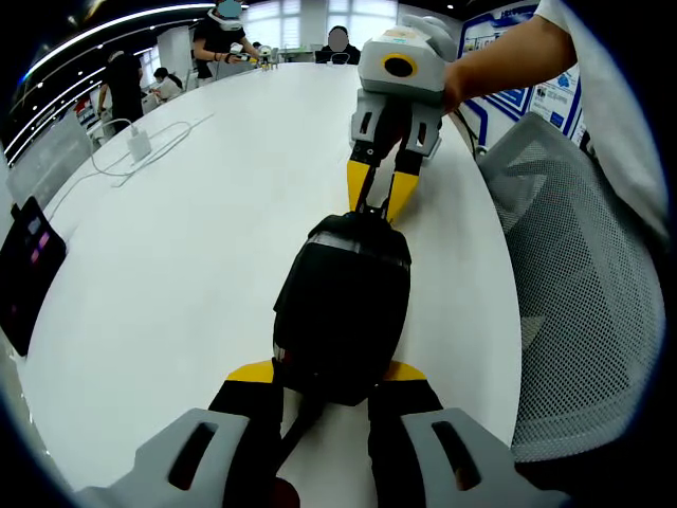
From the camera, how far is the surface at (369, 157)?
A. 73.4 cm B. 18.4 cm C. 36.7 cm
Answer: B
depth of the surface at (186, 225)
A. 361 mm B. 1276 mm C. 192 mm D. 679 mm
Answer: C
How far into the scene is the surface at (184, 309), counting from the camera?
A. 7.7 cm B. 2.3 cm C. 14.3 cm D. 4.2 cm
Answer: C
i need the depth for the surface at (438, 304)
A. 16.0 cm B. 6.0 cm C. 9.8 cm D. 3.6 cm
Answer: A
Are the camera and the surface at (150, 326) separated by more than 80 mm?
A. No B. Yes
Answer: B
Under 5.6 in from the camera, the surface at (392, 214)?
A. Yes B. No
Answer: B
